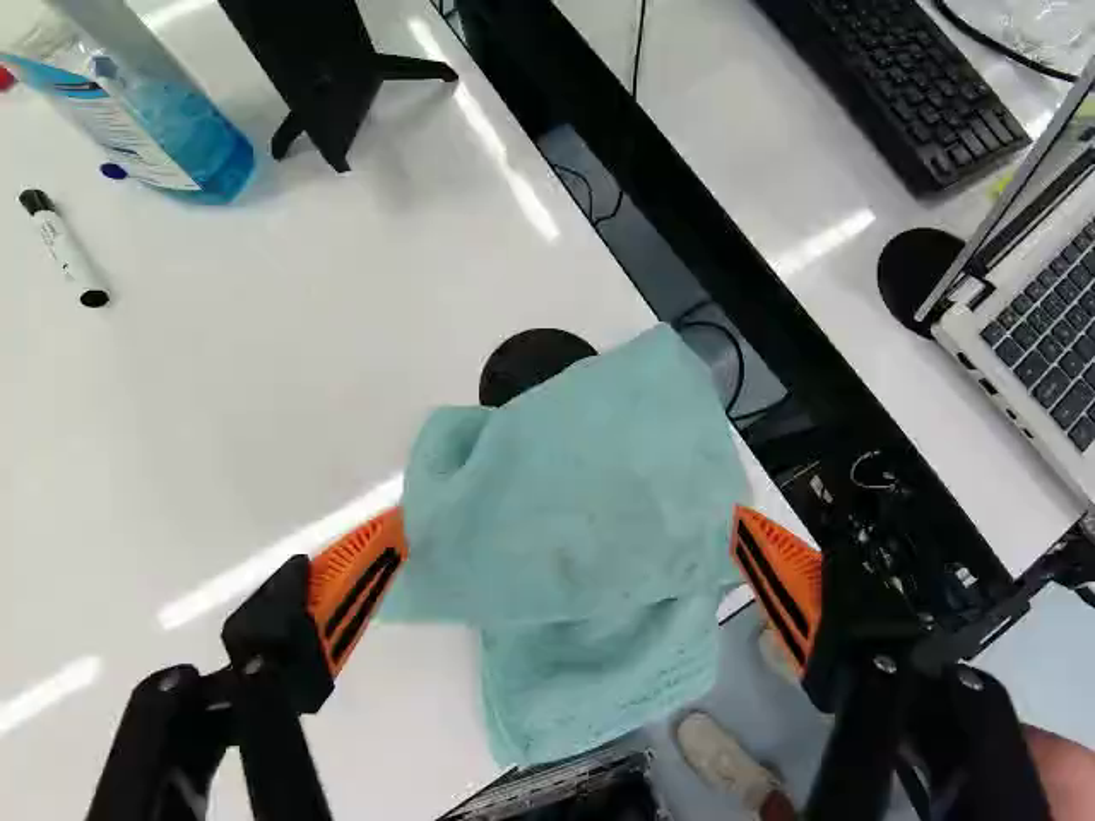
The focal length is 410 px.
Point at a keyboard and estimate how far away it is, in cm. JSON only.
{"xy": [905, 86], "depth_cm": 29.7}
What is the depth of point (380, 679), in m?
0.248
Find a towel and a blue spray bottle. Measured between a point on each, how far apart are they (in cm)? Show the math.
Towel: pixel (589, 498), depth ≈ 23.5 cm
Blue spray bottle: pixel (199, 146), depth ≈ 26.4 cm
Gap in the image plane ≈ 34.4 cm
Depth gap = 26.4 - 23.5 = 2.9 cm
Straight-line distance = sqrt(gap in the image plane^2 + depth gap^2) = sqrt(34.4^2 + 2.9^2) = 34.5 cm
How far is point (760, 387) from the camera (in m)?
1.043
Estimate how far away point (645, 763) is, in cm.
88.7
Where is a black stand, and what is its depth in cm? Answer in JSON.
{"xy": [325, 69], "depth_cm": 22.3}
